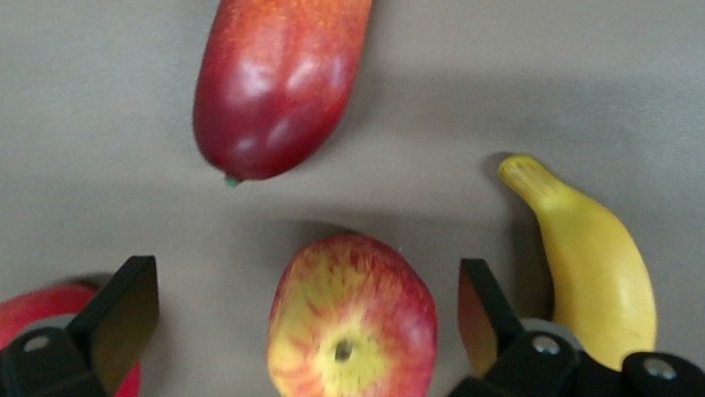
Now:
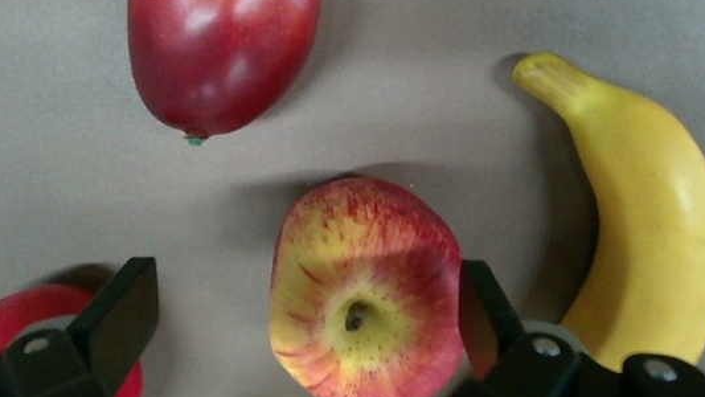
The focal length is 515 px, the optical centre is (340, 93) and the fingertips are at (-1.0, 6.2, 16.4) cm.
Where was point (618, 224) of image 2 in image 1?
[568, 308]
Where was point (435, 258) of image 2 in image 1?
[416, 311]
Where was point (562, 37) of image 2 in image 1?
[542, 143]
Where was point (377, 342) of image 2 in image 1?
[358, 375]
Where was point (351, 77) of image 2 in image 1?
[364, 149]
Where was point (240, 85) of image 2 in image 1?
[279, 144]
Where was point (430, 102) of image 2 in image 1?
[426, 180]
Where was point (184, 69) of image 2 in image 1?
[239, 125]
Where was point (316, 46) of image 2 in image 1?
[342, 121]
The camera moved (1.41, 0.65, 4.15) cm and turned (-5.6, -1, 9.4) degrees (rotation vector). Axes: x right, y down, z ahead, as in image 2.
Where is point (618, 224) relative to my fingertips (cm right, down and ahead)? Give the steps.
Same point in image 1: (568, 308)
Lens distortion: small
With the camera's turn undone = (568, 308) rotated by (5.6, 1, -9.4) degrees = (599, 213)
Disparity in x = 599 - 618 = -19 px
Pixels from centre = 599 - 340 = 259 px
Depth = (focal length · move right - pixels from centre · move ahead) / disparity = (515 · 1.41 - 259 · 4.15) / (-19) = (726.15 - 1074.85) / (-19) = -348.7 / (-19) = 18.4 cm
Right of the camera ≈ 10.1 cm
Down from the camera ≈ 4.8 cm
Offset = (right, down, depth) - fingertips = (10.1, 4.8, 18.4) - (-1.0, 6.2, 16.4) = (11.1, -1.4, 2.0) cm
Would closing now pinch that exact spot? no
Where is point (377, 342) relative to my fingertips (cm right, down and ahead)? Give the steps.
Same point in image 1: (358, 375)
Lens distortion: small
With the camera's turn undone = (358, 375) rotated by (5.6, 1, -9.4) degrees = (406, 306)
Disparity in y = 306 - 342 = -36 px
Pixels from centre = 306 - 93 = 213 px
Depth = (focal length · move down - pixels from centre · move ahead) / disparity = (515 · 0.65 - 213 · 4.15) / (-36) = (334.75 - 883.95) / (-36) = -549.2 / (-36) = 15.3 cm
Right of the camera = (x - centre x) · depth / focal length = (377 - 340) · 15.3 / 515 = 1.1 cm
Down from the camera = (y - centre y) · depth / focal length = (342 - 93) · 15.3 / 515 = 7.4 cm
Offset = (right, down, depth) - fingertips = (1.1, 7.4, 15.3) - (-1.0, 6.2, 16.4) = (2.1, 1.2, -1.1) cm
Would closing now pinch that exact spot? maybe
